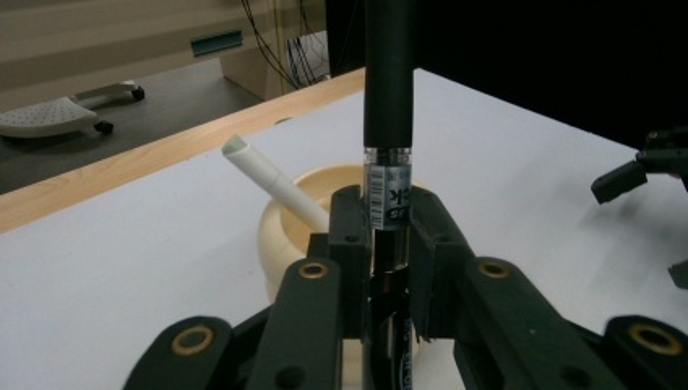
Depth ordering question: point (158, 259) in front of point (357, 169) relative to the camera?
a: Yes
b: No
b
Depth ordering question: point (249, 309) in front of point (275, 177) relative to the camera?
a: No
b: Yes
a
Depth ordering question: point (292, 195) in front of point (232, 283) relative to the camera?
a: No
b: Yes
b
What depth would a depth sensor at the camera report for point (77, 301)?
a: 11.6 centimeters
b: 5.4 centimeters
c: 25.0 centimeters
c
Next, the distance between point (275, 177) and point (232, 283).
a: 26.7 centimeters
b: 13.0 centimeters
b
